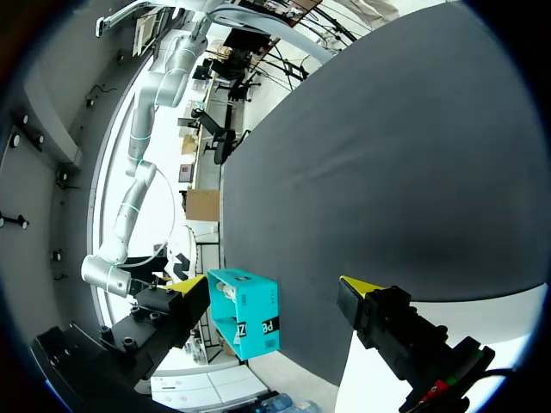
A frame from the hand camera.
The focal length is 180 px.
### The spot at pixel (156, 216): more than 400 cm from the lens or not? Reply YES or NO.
NO

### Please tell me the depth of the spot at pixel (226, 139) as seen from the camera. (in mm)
2410 mm

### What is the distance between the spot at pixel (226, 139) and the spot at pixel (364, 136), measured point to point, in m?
2.400 m

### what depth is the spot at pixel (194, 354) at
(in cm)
240.4 cm

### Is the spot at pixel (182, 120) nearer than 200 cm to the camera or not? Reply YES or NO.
NO

